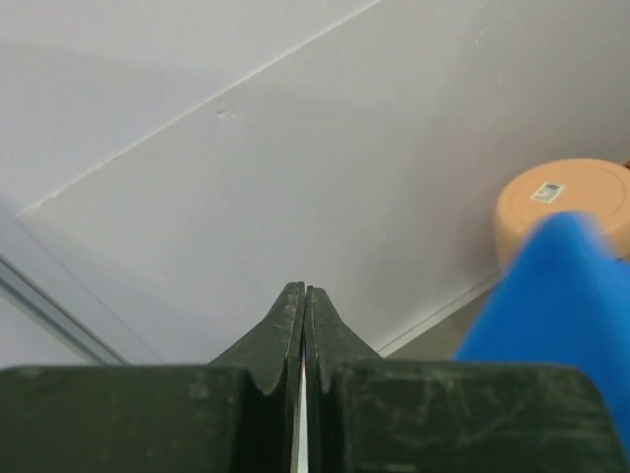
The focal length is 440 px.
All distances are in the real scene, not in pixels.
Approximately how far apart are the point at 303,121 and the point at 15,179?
0.377 metres

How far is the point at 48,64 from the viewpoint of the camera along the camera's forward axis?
0.484m

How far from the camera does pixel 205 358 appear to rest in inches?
30.10

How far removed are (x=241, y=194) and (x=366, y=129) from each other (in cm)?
21.3

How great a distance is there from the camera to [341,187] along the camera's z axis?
0.705 m

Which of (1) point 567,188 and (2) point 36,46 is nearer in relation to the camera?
(2) point 36,46

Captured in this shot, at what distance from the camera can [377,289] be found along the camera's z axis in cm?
82.8

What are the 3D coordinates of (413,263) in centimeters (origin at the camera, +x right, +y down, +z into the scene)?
(18.5, 5.2, 83.1)

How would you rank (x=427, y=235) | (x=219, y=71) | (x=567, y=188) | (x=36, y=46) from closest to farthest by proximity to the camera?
(x=36, y=46) → (x=219, y=71) → (x=567, y=188) → (x=427, y=235)

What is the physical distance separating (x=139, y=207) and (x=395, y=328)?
54.7 centimetres

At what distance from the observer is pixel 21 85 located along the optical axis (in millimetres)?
485

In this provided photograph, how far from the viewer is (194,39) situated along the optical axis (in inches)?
20.76

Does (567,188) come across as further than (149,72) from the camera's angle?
Yes

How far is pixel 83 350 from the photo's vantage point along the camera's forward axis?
65.6 centimetres

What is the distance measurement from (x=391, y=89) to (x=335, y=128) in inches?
4.04

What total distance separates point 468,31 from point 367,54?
168 millimetres

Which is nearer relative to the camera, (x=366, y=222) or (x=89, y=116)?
(x=89, y=116)

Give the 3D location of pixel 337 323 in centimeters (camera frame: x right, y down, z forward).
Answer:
(0.5, 2.1, 10.5)

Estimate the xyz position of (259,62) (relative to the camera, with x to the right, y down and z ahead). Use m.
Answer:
(-0.072, -0.226, 0.570)

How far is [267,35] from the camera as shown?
55.7 centimetres

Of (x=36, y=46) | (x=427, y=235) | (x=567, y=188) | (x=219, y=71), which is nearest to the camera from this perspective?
(x=36, y=46)

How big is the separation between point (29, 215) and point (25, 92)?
15.7 cm

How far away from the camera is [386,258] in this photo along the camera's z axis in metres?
0.802
